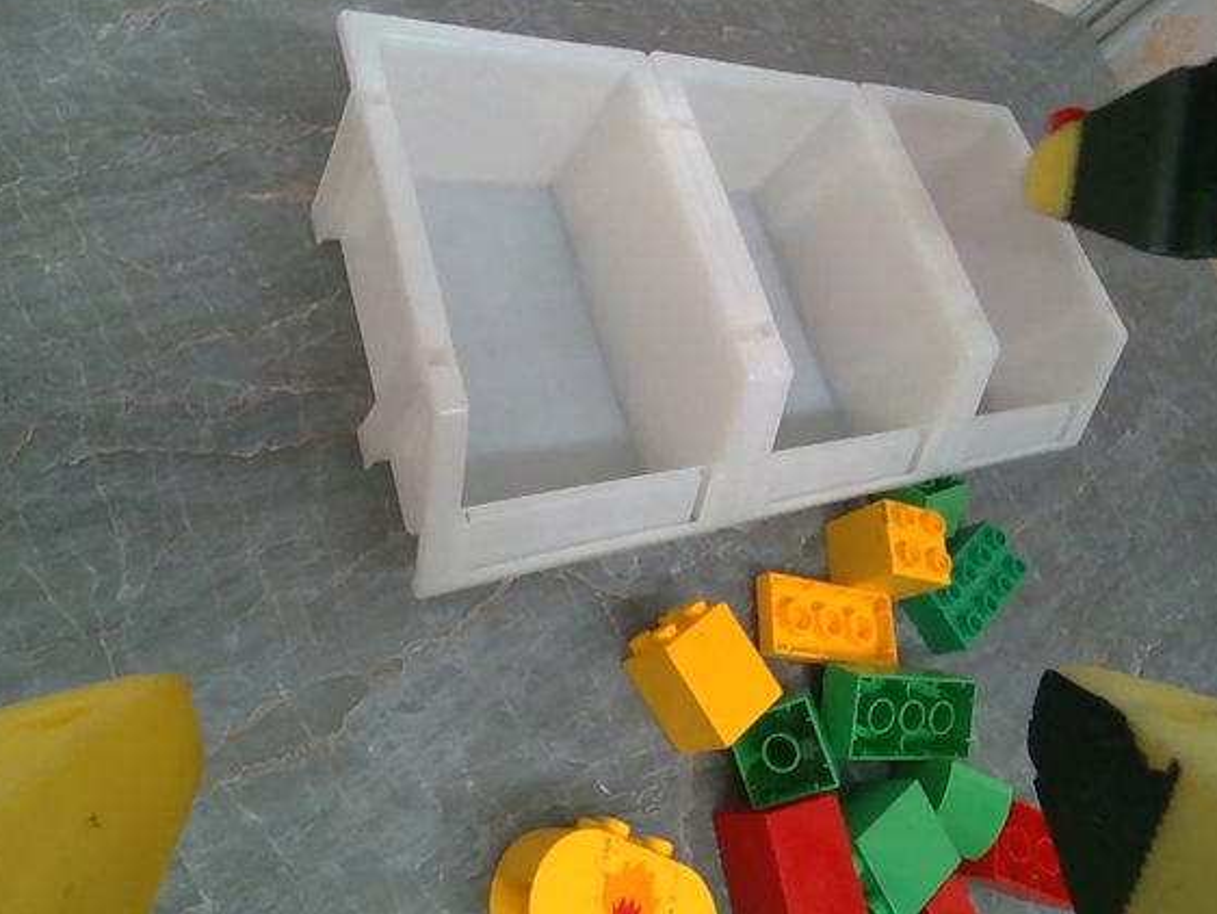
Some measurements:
Query: Going sideways from the right border of the picture to the green lego at (951, 614), would the path cross the small orange-yellow rectangular plastic brick at (698, 668)'s horizontal position?
Result: No.
Query: If this photo were rotated a full 360 degrees, would the small orange-yellow rectangular plastic brick at (698, 668) end up to the left or right of the green lego at (951, 614)?
Result: Left.
Query: If a gradient fades the image to black at its bottom edge, which of the green lego at (951, 614) or the green brick at (784, 759) would be dimmed more?
Result: The green brick.
Query: Sliding a ruler held flat across the picture from its top edge downward, which of the green brick at (784, 759) or the green lego at (951, 614) does the ruler reach first?
Result: The green lego.
